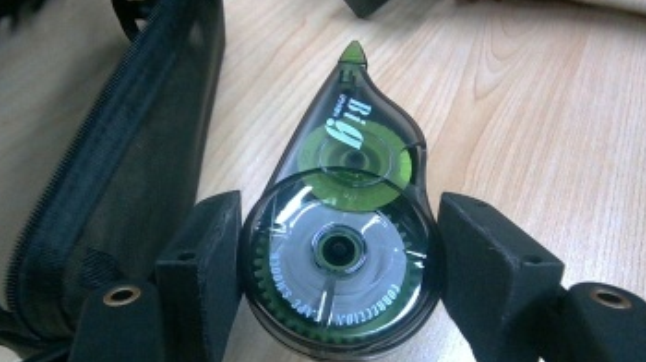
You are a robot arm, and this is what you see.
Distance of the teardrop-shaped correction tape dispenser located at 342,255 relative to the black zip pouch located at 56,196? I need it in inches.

3.1in

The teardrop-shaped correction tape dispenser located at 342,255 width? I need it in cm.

4.6cm

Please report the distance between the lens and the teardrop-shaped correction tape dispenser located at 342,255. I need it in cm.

9.3cm

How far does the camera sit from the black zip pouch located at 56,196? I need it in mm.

107mm

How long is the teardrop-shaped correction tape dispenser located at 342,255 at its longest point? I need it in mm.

66mm

